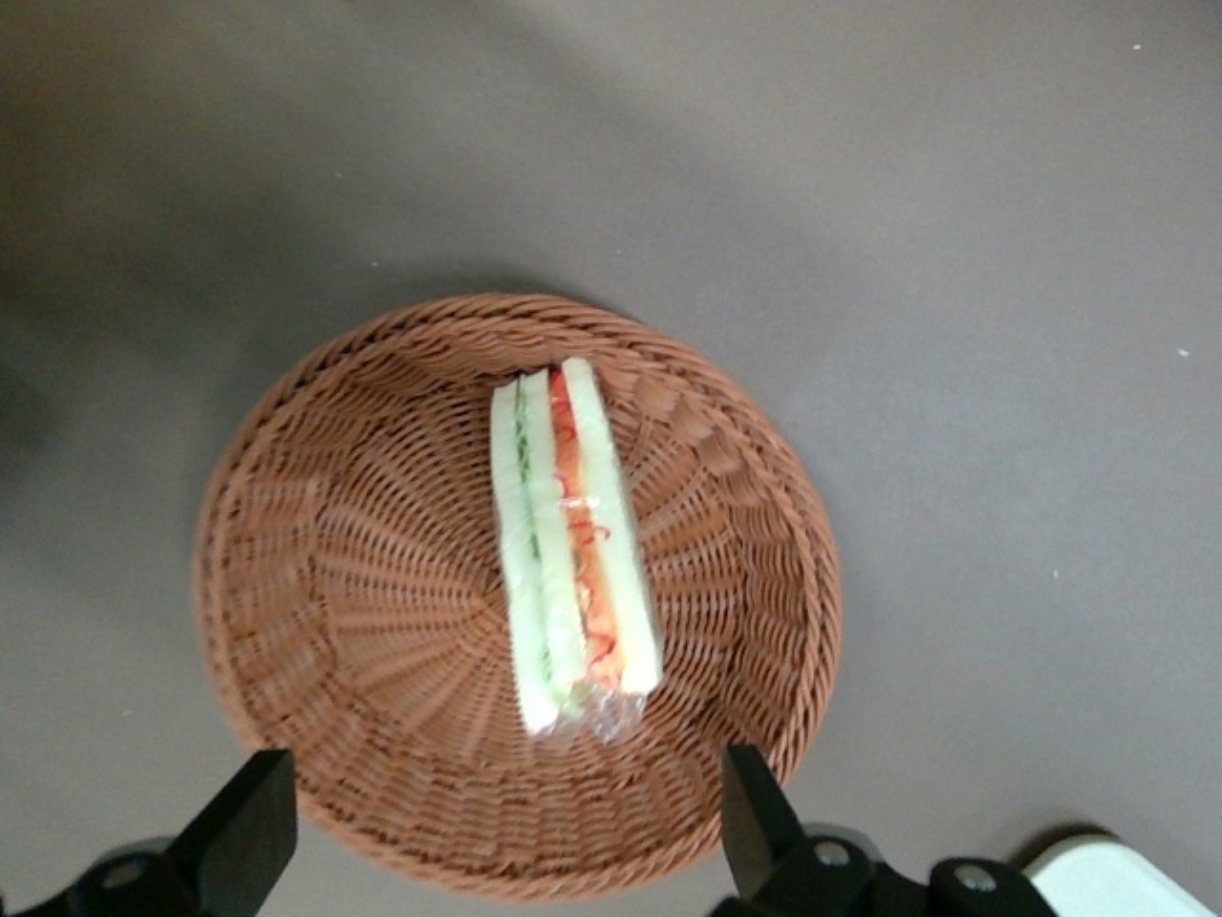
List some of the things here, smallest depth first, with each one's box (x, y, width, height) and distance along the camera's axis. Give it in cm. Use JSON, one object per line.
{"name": "wrapped sandwich", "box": [491, 359, 172, 380], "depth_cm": 25.9}
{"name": "brown wicker basket", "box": [195, 294, 645, 606], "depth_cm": 38.0}

